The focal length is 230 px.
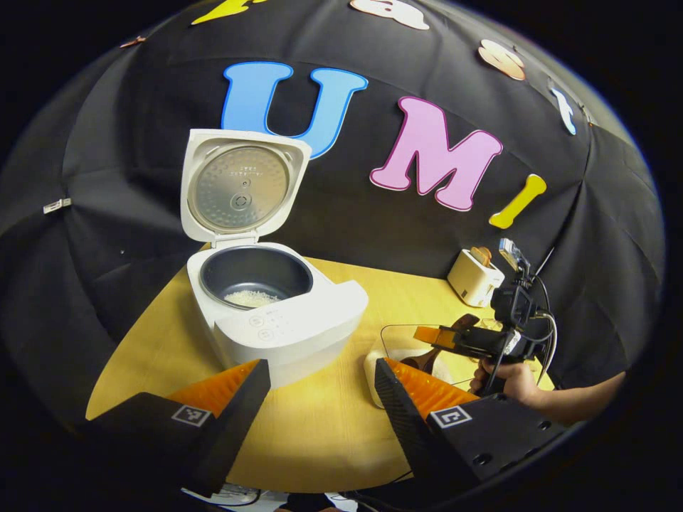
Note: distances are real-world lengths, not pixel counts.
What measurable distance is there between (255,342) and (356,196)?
49.9cm

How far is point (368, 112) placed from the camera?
1.429 feet

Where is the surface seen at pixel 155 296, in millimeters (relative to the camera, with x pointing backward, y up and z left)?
(-606, -160, 665)

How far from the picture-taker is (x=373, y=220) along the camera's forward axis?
2.156 ft

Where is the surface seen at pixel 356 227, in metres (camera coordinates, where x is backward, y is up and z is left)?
(-0.670, 0.095, -0.046)

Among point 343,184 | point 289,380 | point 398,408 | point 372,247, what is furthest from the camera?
point 372,247

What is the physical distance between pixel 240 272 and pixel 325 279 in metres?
0.195

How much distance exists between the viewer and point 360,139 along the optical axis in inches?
19.02

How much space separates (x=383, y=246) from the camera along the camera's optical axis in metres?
0.729

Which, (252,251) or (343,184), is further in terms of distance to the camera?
(343,184)

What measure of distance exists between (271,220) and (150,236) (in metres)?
0.468

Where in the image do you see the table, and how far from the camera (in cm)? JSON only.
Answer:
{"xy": [310, 427], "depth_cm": 26.0}

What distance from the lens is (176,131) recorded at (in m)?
0.381

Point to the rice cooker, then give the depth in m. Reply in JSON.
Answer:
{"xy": [278, 313], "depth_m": 0.260}

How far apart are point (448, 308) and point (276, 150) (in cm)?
73.0

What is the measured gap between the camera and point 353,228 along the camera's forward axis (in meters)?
0.671

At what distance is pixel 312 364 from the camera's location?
0.325 meters

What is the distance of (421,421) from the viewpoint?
0.068 metres

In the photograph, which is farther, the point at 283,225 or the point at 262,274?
the point at 283,225
